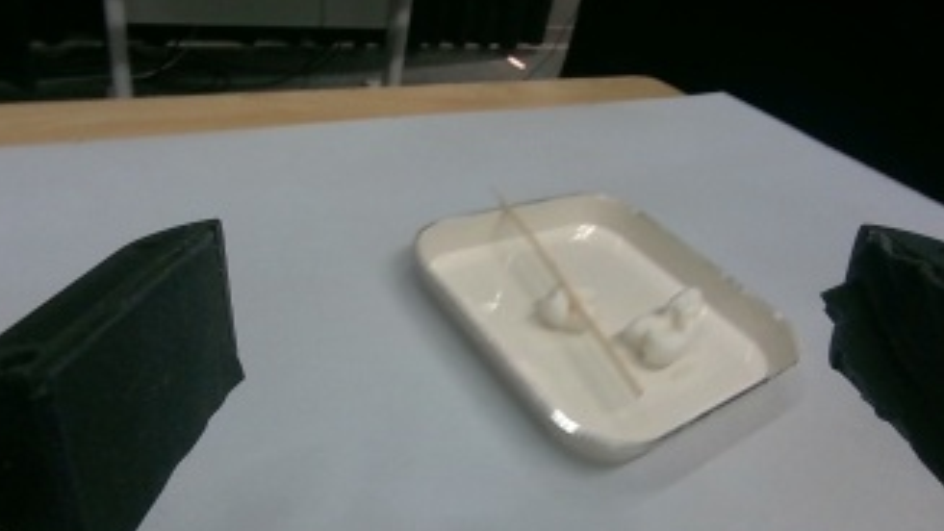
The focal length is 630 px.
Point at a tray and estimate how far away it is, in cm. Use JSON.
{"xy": [627, 339], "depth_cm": 29.1}
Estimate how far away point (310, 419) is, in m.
0.227
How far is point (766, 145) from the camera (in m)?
0.565
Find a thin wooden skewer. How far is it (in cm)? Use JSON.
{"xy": [587, 316], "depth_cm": 30.1}
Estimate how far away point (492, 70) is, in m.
2.319
